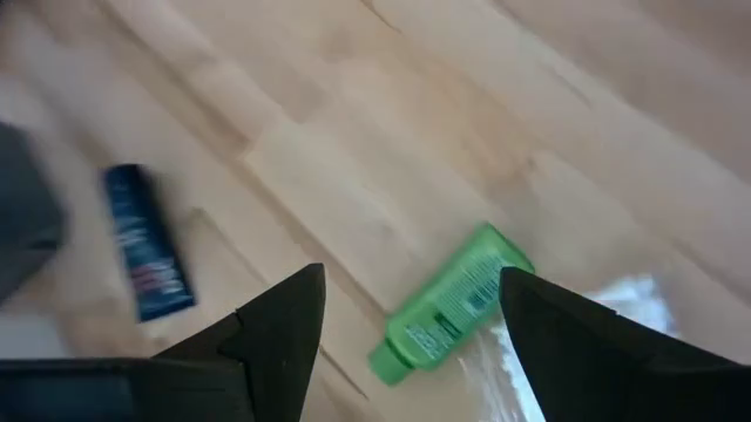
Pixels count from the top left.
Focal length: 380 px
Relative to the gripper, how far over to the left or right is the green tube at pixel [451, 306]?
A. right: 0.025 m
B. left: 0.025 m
A.
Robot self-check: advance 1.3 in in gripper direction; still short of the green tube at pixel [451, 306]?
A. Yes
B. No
A.
